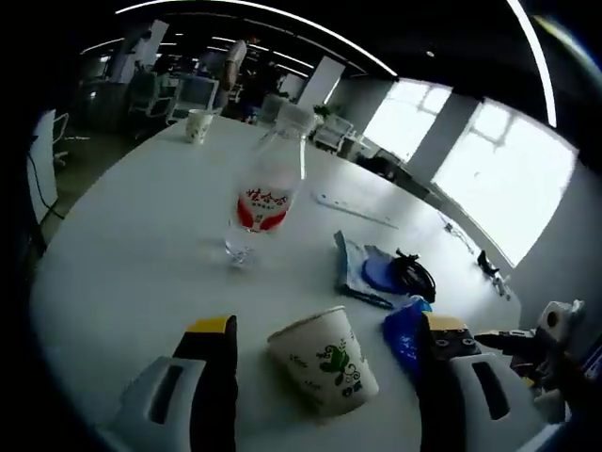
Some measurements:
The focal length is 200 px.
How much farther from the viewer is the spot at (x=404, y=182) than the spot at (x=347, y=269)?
230.6 cm.
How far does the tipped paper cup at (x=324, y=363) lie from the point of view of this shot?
11.8 cm.
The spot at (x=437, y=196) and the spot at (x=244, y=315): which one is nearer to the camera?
The spot at (x=244, y=315).
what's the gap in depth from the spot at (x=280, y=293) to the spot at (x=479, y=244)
159.8 cm.
